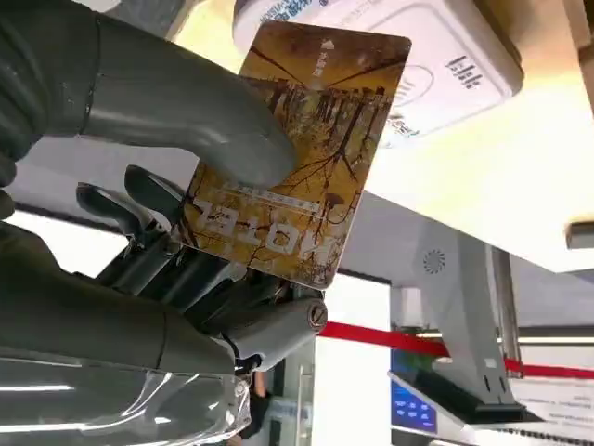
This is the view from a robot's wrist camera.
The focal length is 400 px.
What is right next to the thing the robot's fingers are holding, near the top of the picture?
A white device with rounded corners is right next to it.

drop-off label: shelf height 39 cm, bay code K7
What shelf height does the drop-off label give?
39 cm

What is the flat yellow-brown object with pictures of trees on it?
It is a hotel card.

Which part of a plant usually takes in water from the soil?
The roots

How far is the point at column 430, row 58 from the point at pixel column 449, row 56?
8 mm

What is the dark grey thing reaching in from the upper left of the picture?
It is a finger of a robotic hand.

